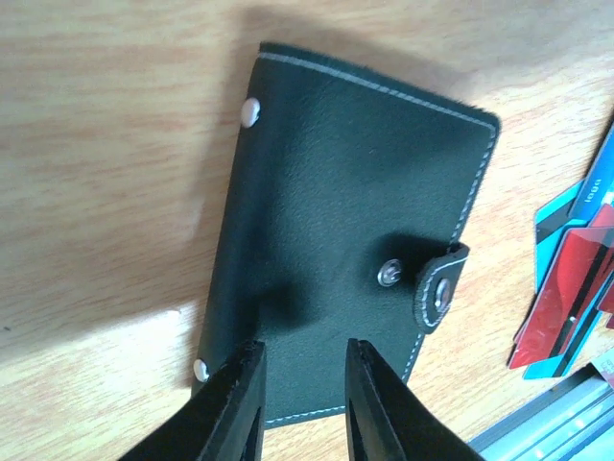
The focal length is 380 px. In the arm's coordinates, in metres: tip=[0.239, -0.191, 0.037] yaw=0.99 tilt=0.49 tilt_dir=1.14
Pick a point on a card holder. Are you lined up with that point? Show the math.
Card holder: pixel (359, 168)
Going straight down, the gripper lands at: (285, 331)
Error right in the image ≈ 0.022 m
Error up in the image ≈ 0.045 m
Image right, in the arm's axes = (cos(yaw), sin(yaw)) = (cos(0.99), sin(0.99)) = (0.549, 0.836)
Image up, in the arm's axes = (-sin(yaw), cos(yaw)) = (-0.836, 0.549)
Move = error right * image right + error up * image up = 0.022 * (0.549, 0.836) + 0.045 * (-0.836, 0.549) = (-0.026, 0.043) m
New position = tip + move = (0.239, -0.191) + (-0.026, 0.043) = (0.213, -0.148) m
Length of the move = sqrt((-0.026)^2 + 0.043^2) = 0.050 m
Lined up (within 0.02 m)? 0.050 >= 0.02, so no
